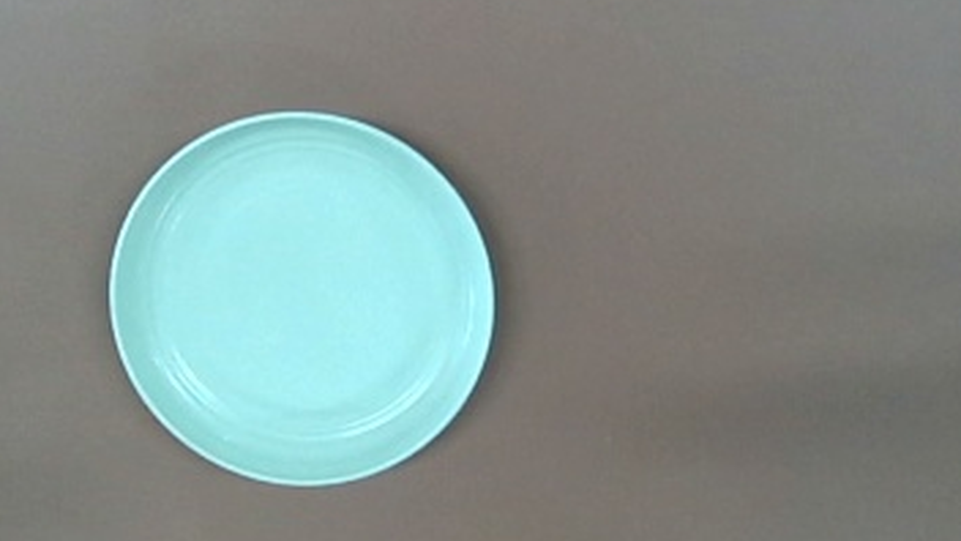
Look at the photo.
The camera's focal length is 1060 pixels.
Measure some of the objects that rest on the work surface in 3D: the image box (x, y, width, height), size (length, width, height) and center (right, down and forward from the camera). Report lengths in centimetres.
1. turquoise plate: [109, 112, 385, 374], [19.4, 19.3, 1.8], [-9.3, 1.6, 55.3] cm

